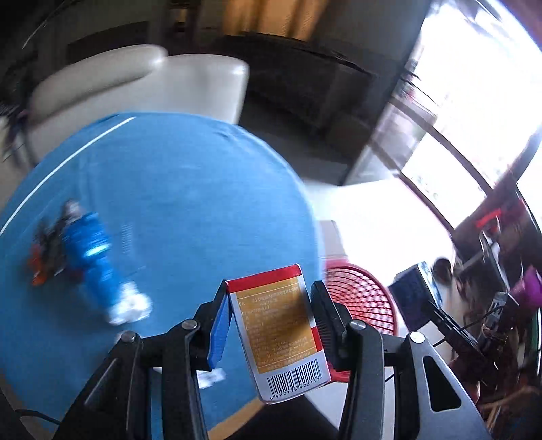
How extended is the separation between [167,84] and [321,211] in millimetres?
1186

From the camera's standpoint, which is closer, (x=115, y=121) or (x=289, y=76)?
(x=115, y=121)

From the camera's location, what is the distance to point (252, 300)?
100 millimetres

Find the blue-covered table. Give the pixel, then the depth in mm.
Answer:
[176, 190], 379 mm

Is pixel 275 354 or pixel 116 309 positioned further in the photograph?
pixel 116 309

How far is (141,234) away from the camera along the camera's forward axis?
0.303m

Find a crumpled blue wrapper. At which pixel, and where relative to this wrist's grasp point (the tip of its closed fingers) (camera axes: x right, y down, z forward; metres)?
[93,257], offset (-0.216, -0.004, 0.054)

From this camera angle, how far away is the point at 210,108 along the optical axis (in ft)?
2.367

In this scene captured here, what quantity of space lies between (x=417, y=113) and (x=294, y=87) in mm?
1182

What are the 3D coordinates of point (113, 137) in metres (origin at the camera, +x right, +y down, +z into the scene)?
(-0.463, -0.280, 0.436)

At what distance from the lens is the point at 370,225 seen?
4.807 ft

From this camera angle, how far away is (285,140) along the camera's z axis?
6.145ft

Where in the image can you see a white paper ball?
(130, 306)

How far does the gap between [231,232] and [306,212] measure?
166mm

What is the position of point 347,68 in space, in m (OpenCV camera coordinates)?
(0.643, -1.385, 1.264)

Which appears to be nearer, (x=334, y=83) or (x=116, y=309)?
(x=116, y=309)

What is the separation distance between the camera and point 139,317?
21.9 centimetres

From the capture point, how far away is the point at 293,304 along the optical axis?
10.2 centimetres

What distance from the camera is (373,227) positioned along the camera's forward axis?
146.0 centimetres

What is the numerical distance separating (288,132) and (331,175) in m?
0.726
